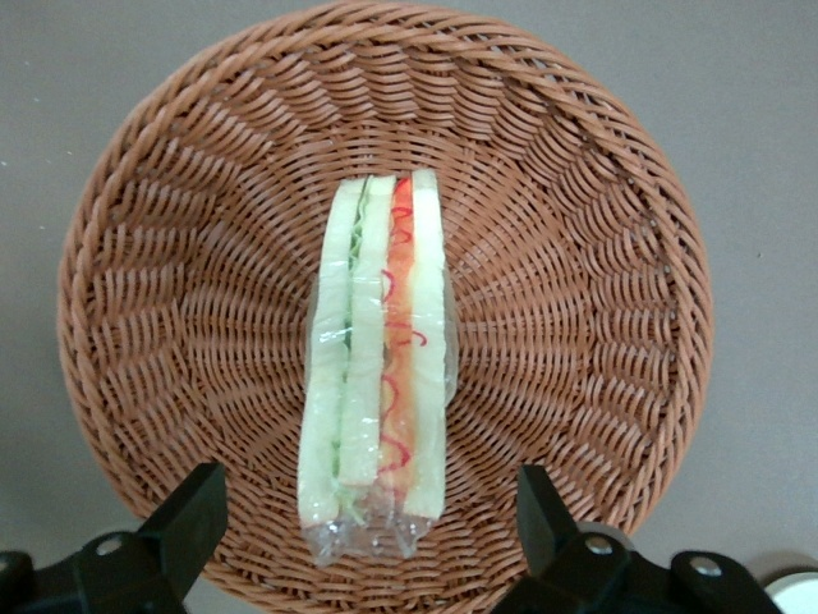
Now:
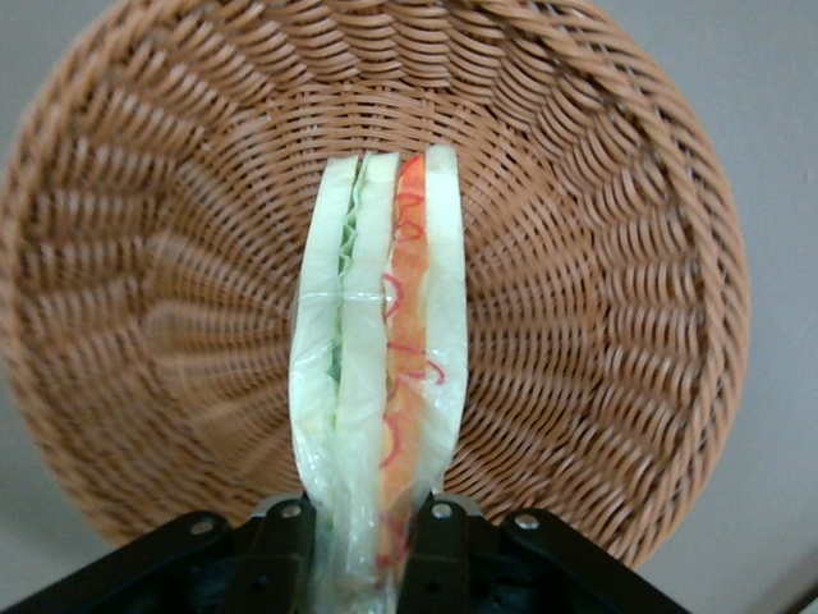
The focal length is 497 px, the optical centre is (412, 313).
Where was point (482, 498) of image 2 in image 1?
[467, 497]
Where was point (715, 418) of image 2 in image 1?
[675, 441]
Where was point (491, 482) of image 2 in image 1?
[476, 484]
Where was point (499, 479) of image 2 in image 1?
[483, 481]
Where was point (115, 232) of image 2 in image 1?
[178, 221]
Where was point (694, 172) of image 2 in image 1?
[680, 240]
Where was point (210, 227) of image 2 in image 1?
[261, 228]
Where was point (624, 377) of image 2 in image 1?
[602, 402]
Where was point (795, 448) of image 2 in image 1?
[732, 479]
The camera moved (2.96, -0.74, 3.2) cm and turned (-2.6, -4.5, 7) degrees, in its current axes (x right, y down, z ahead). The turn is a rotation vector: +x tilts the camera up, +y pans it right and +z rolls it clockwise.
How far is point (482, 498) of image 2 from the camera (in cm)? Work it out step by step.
Match in image 1: (467, 497)
Lens distortion: small
Corrected for the turn = (467, 497) rotated by (2.6, 4.5, -7) degrees = (526, 464)
Shift in x = 526 − 482 = 44 px
Pixels from centre = 526 − 412 = 114 px
Depth = (focal length × move right − pixels from centre × move ahead) ÷ shift = (497 × 2.96 − 114 × 3.2) ÷ 44 = (1471.12 − 364.8) ÷ 44 = 1106.32 ÷ 44 = 25.1 cm
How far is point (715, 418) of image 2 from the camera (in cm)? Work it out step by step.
Match in image 1: (675, 441)
Lens distortion: small
Corrected for the turn = (675, 441) rotated by (2.6, 4.5, -7) degrees = (737, 386)
Shift in y = 386 − 418 = -32 px
Pixels from centre = 386 − 313 = 73 px
Depth = (focal length × move down − pixels from centre × move ahead) ÷ shift = (497 × (-0.74) − 73 × 3.2) ÷ (-32) = (-367.78 − 233.6) ÷ (-32) = -601.38 ÷ (-32) = 18.8 cm
